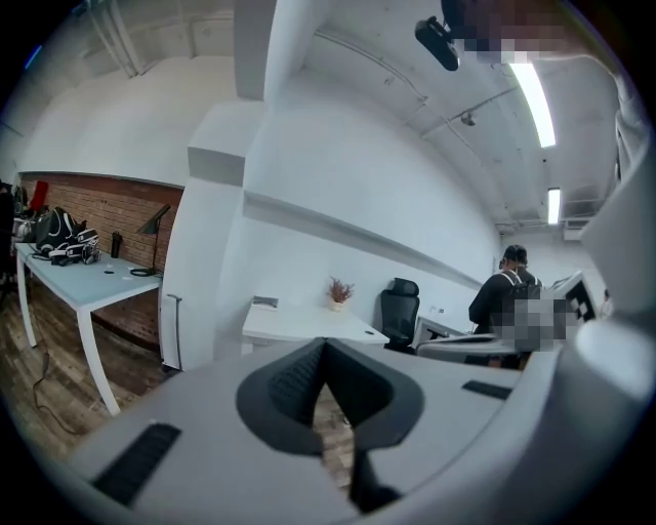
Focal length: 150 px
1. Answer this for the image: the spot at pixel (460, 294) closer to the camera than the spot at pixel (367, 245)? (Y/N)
N
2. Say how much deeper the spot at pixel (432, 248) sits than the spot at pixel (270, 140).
around 0.65 metres
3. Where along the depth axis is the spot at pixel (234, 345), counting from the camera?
around 1.05 metres
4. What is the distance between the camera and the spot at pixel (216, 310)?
around 0.89 metres
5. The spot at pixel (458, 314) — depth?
around 2.21 metres
